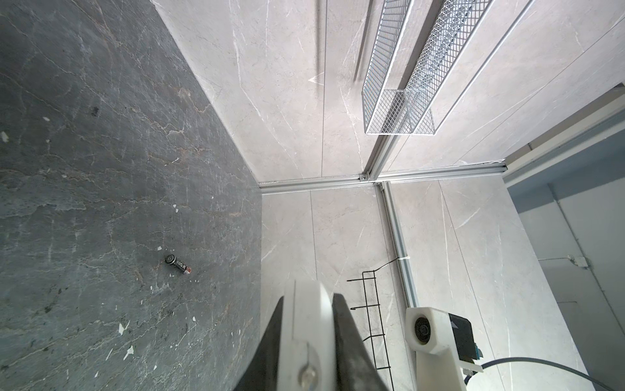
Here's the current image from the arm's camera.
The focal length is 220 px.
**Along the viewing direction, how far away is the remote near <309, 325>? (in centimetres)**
6.6 cm

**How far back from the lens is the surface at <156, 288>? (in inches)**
9.4 in

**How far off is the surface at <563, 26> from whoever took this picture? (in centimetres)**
37.3 cm

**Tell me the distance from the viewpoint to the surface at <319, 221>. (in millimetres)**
817 mm

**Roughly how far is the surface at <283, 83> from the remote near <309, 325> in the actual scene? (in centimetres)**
43.9 cm

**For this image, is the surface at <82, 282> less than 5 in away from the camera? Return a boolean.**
false

